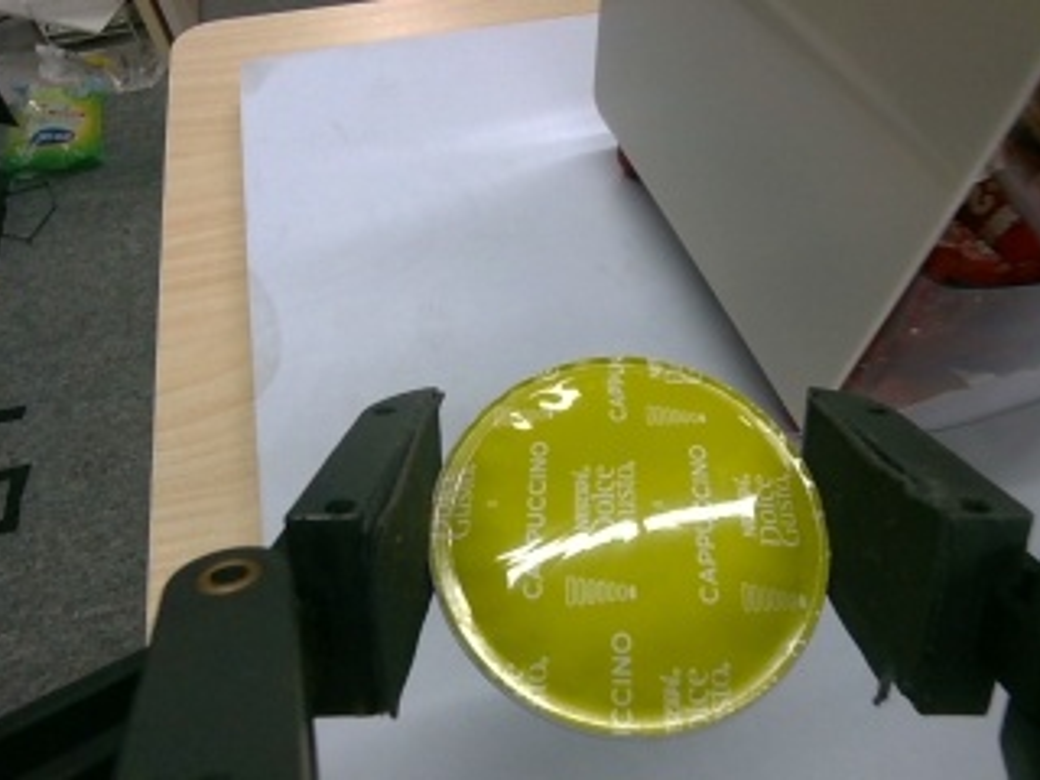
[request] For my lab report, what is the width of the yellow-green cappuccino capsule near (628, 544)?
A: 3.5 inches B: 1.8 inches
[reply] B
